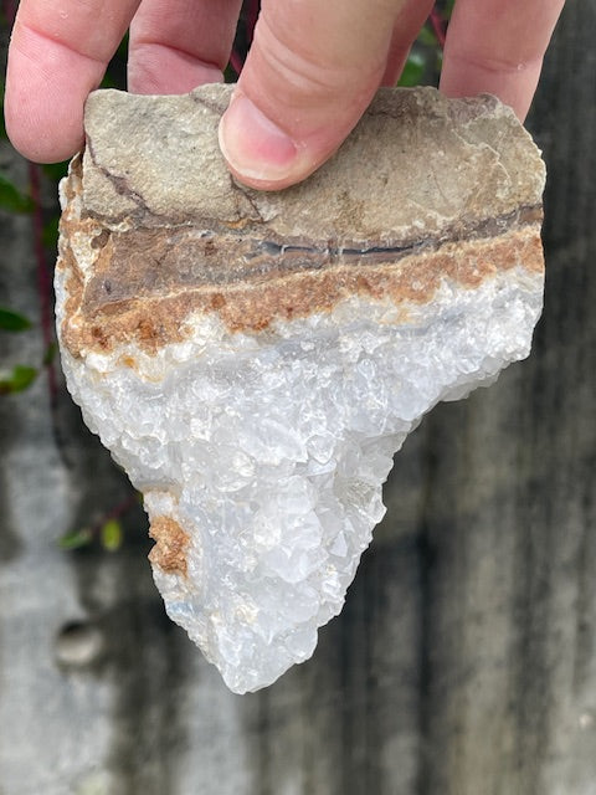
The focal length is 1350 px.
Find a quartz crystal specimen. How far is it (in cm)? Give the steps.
Location: (284, 339)
Endpoints: (170, 613), (389, 91)
Apparent size = sqrt((389 - 170)^2 + (613 - 91)^2) = 566 px
Physical size ≈ 10.6 cm
Depth = focal length * physical size / apparent size = 1350 * 10.6 / 566 = 25.3 cm
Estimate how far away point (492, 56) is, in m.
0.293
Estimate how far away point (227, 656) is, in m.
0.258
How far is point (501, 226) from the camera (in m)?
0.258
